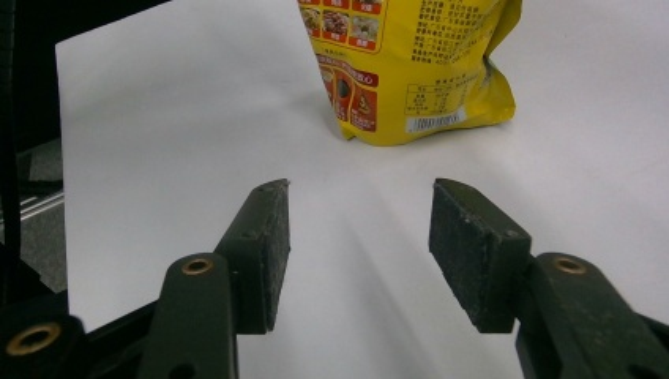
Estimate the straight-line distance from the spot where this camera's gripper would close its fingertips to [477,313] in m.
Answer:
0.048

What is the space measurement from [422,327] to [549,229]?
0.076 meters

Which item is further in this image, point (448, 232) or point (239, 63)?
point (239, 63)

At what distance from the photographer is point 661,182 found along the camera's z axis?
16.4 cm

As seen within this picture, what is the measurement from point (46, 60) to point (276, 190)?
44.41 inches

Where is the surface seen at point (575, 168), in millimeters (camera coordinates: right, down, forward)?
(124, -11, 175)

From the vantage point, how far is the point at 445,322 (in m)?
0.143

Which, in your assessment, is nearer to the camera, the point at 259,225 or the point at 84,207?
the point at 259,225

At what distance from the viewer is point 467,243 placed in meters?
0.081

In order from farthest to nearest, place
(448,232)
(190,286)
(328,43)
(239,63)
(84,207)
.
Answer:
(239,63), (84,207), (328,43), (448,232), (190,286)

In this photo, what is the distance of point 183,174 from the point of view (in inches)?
8.23

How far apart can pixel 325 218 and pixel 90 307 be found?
124 millimetres

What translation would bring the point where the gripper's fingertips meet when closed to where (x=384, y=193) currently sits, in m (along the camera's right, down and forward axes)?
(0.018, -0.004, 0.070)

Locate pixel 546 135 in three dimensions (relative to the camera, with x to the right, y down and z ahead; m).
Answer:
(0.118, -0.030, 0.189)

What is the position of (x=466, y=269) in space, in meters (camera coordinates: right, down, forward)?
(0.032, 0.019, 0.082)

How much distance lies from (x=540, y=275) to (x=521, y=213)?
0.112 m

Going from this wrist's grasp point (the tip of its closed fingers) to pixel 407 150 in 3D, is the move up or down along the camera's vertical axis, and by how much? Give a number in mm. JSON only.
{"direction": "up", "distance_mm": 28}

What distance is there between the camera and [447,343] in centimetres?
13.8

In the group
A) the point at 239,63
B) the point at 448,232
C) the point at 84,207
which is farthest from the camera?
the point at 239,63

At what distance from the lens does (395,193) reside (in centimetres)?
18.1

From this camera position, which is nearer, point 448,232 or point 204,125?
point 448,232

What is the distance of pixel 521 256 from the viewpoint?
0.071 metres

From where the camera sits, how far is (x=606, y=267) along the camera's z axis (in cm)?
14.6

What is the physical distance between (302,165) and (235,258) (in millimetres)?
132

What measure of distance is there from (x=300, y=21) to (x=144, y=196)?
0.611ft

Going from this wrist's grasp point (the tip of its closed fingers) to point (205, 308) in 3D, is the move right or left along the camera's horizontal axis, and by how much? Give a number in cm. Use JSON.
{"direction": "left", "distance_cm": 3.0}

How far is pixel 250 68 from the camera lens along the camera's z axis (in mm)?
259
